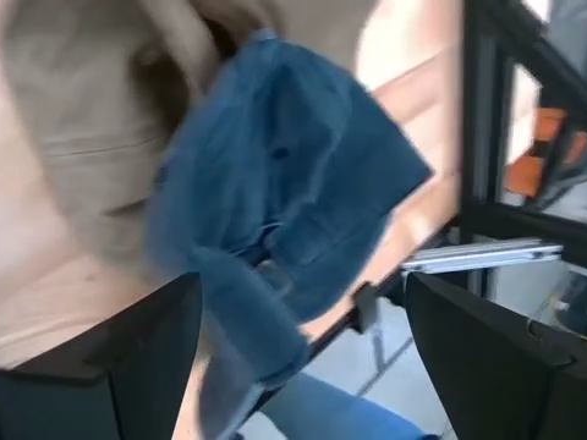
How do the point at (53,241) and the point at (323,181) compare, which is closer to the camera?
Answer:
the point at (53,241)
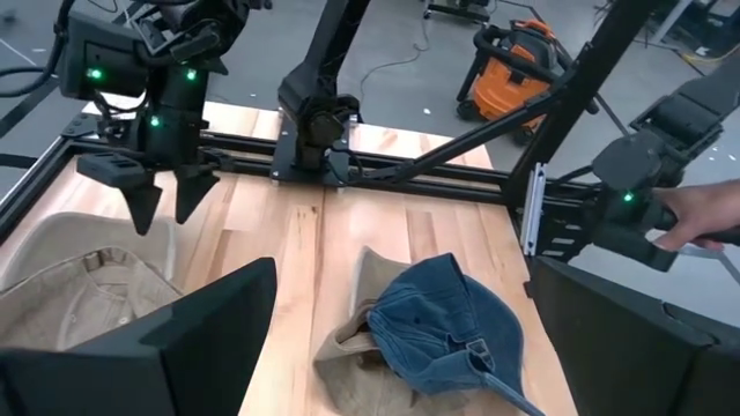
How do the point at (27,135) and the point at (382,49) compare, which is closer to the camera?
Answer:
the point at (27,135)
